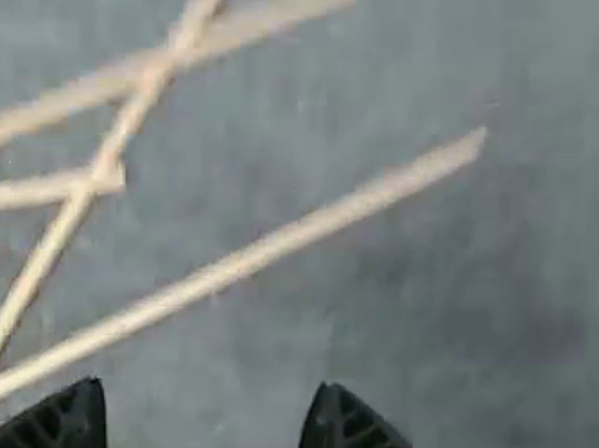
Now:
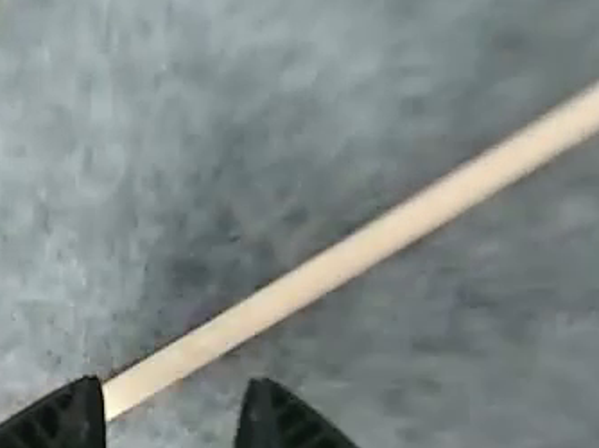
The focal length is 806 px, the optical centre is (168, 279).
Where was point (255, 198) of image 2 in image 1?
[274, 200]
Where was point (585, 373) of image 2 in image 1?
[443, 302]
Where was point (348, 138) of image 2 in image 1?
[321, 175]
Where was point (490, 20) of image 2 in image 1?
[387, 127]
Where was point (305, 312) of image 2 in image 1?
[299, 259]
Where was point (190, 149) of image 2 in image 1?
[243, 174]
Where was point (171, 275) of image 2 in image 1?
[230, 235]
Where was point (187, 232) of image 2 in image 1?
[239, 214]
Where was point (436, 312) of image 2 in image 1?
[365, 264]
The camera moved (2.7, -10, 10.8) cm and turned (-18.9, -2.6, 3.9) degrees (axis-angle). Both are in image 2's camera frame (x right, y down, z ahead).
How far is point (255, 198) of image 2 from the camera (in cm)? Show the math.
Match in image 1: (274, 200)
Lens distortion: small
Corrected for the turn = (274, 200) rotated by (18.9, 2.6, -3.9) degrees = (308, -99)
Disparity in y = -99 - 198 = -297 px
Pixels from centre = -99 - 279 = -378 px
Depth = (focal length × move down - pixels from centre × move ahead) / disparity = (806 × (-10) - (-378) × 10.8) / (-297) = (-8060 - (-4082.4)) / (-297) = -3977.6 / (-297) = 13.4 cm
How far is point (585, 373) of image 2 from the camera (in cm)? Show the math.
Match in image 1: (443, 302)
Lens distortion: small
Corrected for the turn = (443, 302) rotated by (18.9, 2.6, -3.9) degrees = (492, 5)
Disparity in y = 5 - 373 = -368 px
Pixels from centre = 5 - 279 = -274 px
Depth = (focal length × move down - pixels from centre × move ahead) / disparity = (806 × (-10) - (-274) × 10.8) / (-368) = (-8060 - (-2959.2)) / (-368) = -5100.8 / (-368) = 13.9 cm
